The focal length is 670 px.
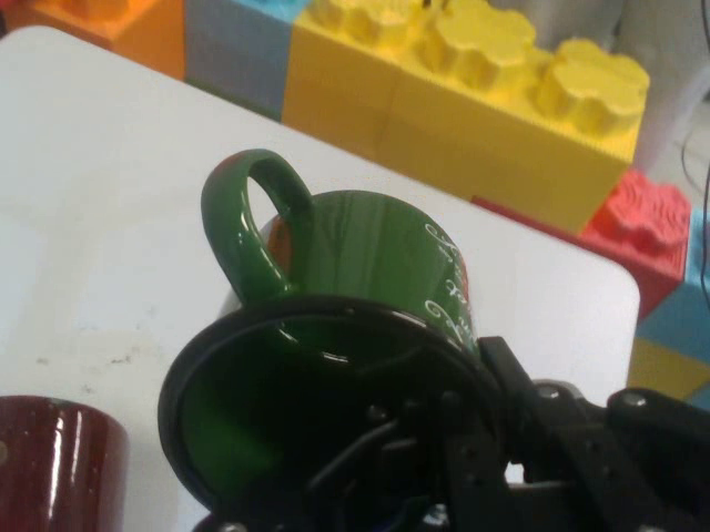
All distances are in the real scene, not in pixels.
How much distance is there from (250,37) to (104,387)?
750mm

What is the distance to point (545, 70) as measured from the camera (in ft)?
3.529

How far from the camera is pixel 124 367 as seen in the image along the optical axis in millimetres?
472

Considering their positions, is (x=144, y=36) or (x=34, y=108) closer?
(x=34, y=108)

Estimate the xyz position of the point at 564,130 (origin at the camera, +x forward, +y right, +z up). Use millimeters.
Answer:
(1010, 312, 203)

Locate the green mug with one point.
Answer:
(373, 261)

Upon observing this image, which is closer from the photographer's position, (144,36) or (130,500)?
(130,500)

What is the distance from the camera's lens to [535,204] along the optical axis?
1.119 meters

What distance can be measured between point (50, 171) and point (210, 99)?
18.1cm

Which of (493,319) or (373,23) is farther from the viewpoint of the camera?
(373,23)

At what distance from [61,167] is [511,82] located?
0.691 metres

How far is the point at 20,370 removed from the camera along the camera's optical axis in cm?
46.0

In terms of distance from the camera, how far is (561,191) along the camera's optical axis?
108.4 cm

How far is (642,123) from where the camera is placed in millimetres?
1201

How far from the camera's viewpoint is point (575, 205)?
109.9 cm

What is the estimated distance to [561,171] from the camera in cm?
105.5

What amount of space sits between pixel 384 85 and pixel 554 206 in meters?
0.343

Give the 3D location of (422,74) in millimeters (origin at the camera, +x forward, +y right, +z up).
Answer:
(1013, 100, 288)
